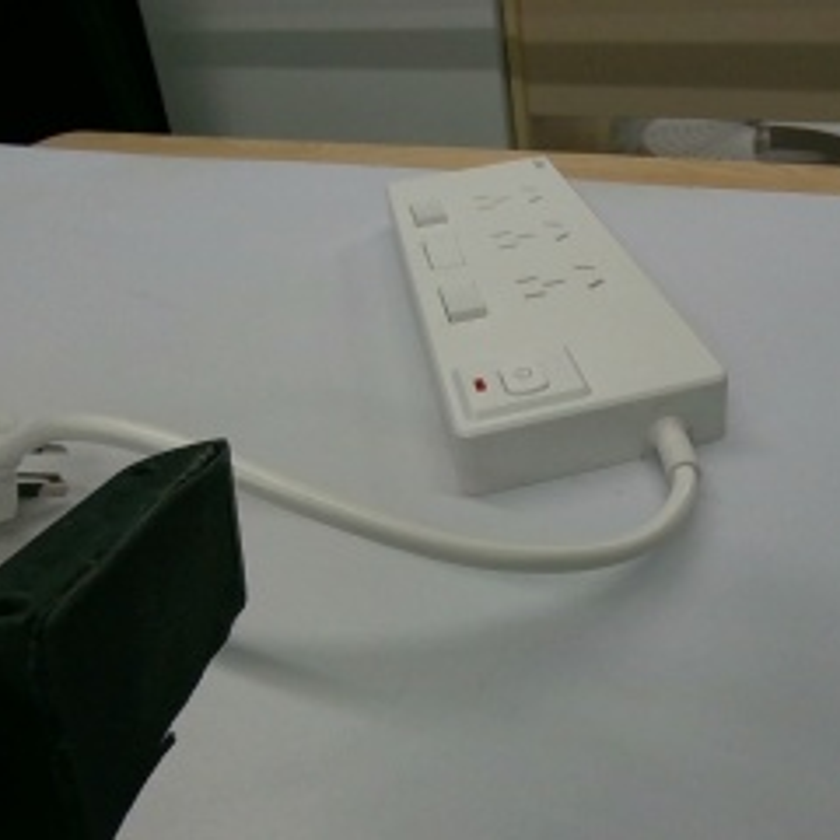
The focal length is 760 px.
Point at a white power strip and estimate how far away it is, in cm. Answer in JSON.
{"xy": [568, 358], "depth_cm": 24.4}
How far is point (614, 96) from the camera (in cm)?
146.1
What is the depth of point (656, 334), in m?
0.25
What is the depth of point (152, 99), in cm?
147.2
